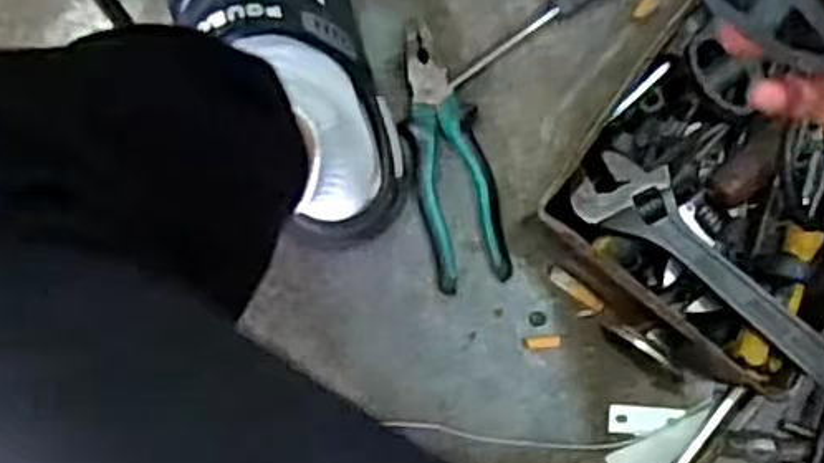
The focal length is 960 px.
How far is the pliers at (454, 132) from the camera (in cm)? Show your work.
Opposite edges: (403, 50), (457, 288)
True size across the line of sight ≈ 17.6 cm
Size in pixels = √((457 - 403)² + (288 - 50)²) = 244 px
Distance from the camera = focal length · true size / size in pixels = 960 · 17.6 / 244 = 69.2 cm
